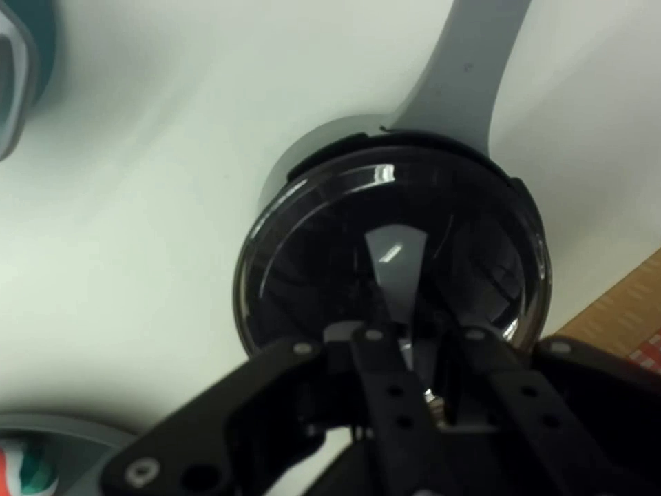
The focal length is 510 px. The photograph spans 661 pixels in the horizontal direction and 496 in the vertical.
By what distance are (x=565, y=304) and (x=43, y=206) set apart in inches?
11.49

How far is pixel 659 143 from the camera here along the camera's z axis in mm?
273

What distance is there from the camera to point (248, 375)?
0.361ft

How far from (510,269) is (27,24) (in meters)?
0.206

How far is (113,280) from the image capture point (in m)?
0.270

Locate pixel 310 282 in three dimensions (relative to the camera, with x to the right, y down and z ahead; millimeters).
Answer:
(-7, 12, 182)

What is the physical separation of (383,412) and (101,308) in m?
0.229

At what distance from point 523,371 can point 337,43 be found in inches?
7.26

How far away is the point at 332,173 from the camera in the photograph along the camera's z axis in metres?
0.170

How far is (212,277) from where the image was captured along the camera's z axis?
27.6 centimetres

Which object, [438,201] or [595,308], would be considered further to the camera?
[595,308]

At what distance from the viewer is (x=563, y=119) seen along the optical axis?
264 millimetres

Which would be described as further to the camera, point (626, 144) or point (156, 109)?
point (626, 144)

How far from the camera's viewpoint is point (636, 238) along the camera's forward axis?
0.954 ft

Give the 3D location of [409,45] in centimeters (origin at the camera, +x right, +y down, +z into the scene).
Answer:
(3.7, -9.7, 24.4)

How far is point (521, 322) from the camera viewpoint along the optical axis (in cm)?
19.0

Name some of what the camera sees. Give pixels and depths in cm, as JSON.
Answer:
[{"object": "grey handle", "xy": [399, 259], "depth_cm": 17.0}, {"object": "lid", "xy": [311, 276], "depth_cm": 18.2}]

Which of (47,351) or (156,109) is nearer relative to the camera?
(156,109)
